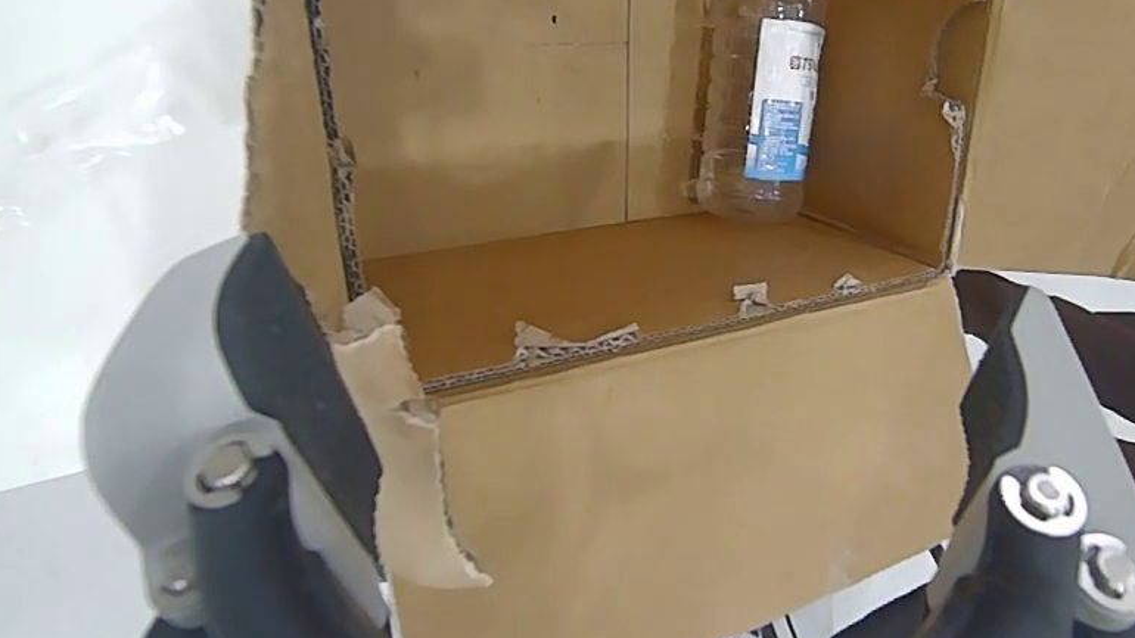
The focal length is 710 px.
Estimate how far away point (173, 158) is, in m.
0.329
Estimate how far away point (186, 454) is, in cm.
8.4
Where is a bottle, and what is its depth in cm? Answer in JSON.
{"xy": [765, 12], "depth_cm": 38.8}
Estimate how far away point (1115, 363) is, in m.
0.965
